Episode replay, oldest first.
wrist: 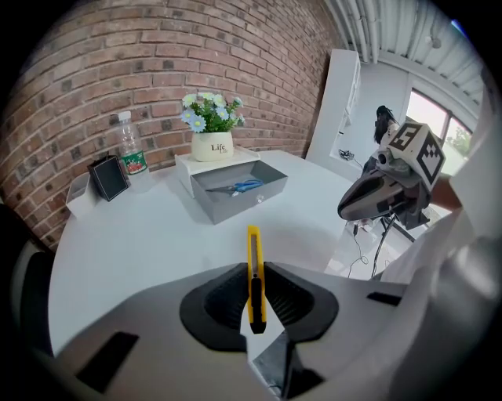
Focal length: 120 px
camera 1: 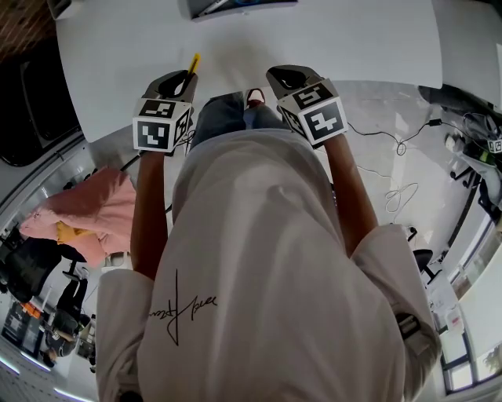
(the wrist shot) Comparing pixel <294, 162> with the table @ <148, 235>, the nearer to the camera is the table @ <148, 235>.
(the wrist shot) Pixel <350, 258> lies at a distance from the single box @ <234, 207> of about 150.3cm.
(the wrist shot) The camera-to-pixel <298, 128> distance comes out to 98.1cm.
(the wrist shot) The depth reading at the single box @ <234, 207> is 26.6cm.
